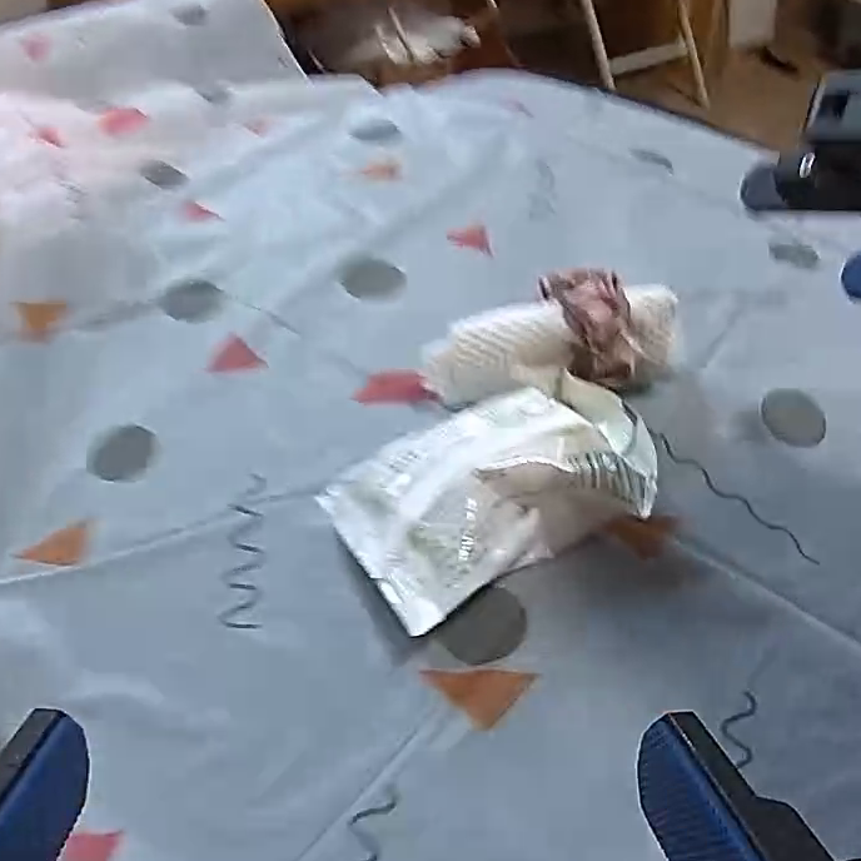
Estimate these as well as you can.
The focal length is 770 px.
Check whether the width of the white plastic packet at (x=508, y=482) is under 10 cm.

Yes.

